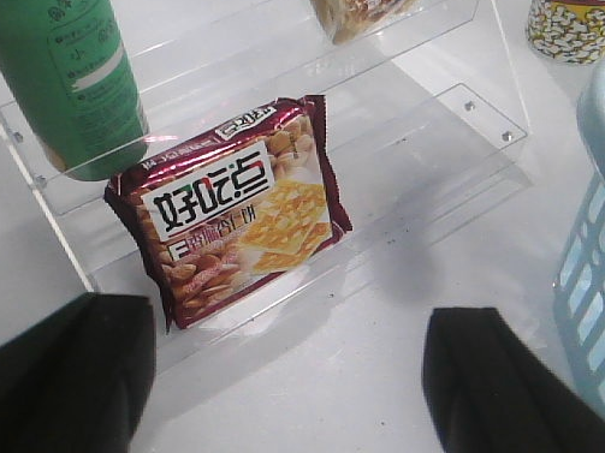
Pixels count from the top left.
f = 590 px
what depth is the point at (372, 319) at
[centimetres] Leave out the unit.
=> 42.5
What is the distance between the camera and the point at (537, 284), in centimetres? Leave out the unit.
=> 43.7
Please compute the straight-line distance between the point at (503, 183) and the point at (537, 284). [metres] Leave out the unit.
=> 0.097
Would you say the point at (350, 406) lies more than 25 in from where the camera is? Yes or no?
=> No
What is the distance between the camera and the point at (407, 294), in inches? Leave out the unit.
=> 17.1
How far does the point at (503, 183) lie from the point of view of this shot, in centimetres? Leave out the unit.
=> 49.5
